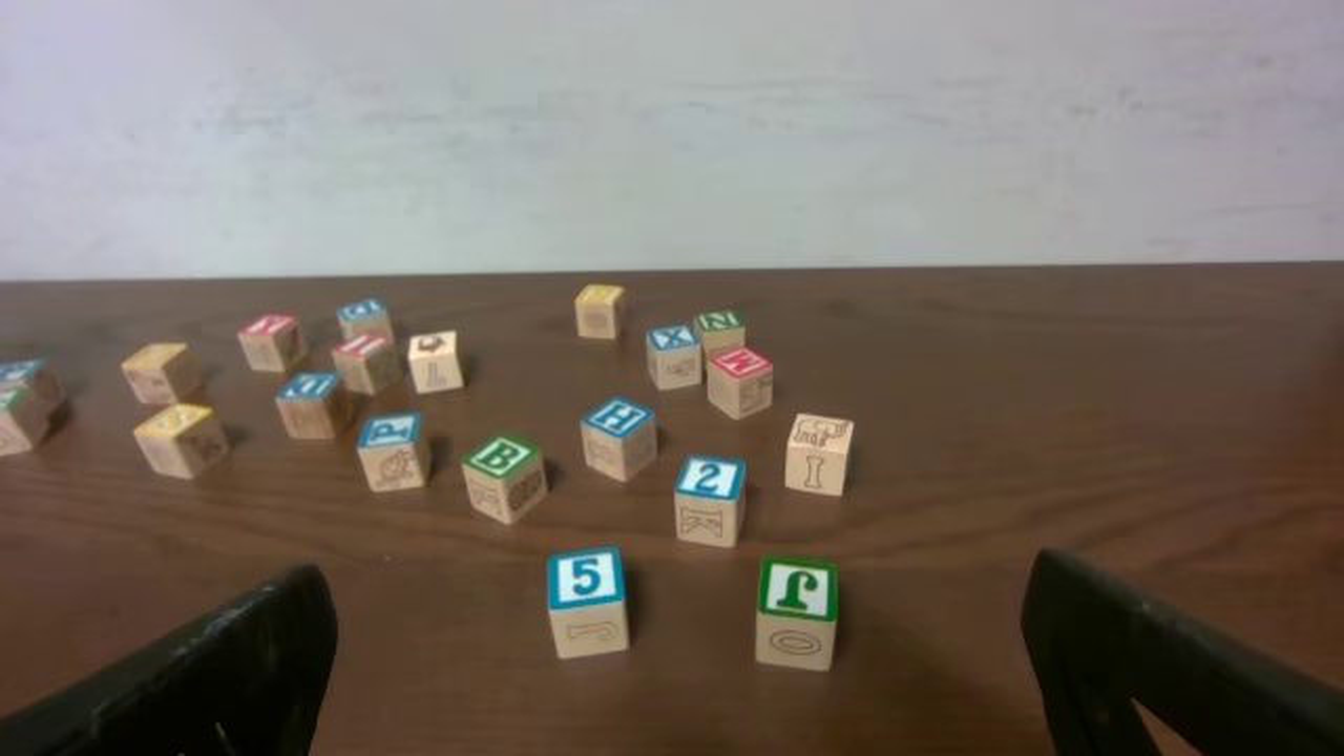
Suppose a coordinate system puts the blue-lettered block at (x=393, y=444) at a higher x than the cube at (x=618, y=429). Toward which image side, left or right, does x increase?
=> left
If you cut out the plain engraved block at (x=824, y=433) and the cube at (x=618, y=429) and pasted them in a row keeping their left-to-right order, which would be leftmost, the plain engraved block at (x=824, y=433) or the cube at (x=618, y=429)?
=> the cube
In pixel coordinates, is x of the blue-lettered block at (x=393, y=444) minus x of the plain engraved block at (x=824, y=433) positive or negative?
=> negative
